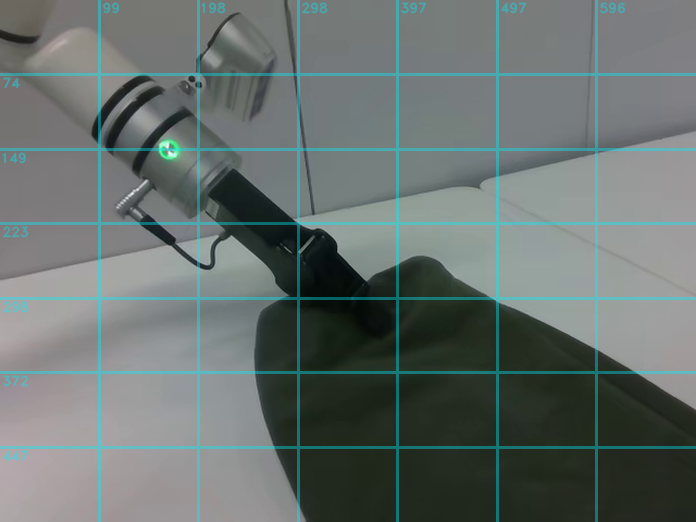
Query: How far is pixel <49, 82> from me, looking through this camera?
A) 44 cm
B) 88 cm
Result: A
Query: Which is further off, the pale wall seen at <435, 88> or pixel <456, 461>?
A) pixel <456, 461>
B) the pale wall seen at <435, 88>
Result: B
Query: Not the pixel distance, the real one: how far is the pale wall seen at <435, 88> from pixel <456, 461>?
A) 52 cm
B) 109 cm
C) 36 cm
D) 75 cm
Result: A
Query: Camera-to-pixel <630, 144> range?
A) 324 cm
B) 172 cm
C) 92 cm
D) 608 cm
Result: C
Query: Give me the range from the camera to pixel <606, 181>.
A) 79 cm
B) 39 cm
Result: A
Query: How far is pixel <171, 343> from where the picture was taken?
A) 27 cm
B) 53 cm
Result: B
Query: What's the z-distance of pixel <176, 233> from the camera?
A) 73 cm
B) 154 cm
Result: A
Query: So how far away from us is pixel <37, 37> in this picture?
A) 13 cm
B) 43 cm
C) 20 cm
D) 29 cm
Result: B
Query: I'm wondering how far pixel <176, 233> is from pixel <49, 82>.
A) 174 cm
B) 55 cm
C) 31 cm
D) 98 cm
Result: C
